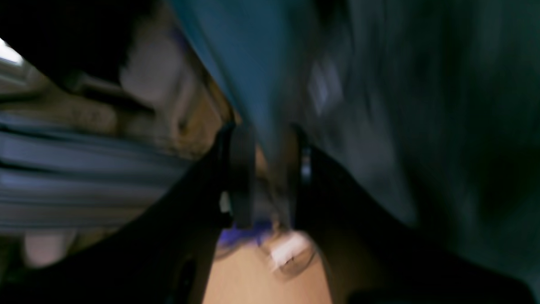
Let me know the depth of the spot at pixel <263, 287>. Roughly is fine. Around 101 centimeters.
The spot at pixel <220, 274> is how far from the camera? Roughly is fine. Around 114 centimeters.
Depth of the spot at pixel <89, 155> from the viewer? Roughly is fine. Around 21 centimeters.
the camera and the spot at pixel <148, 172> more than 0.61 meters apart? No.
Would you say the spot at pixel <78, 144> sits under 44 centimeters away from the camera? Yes.
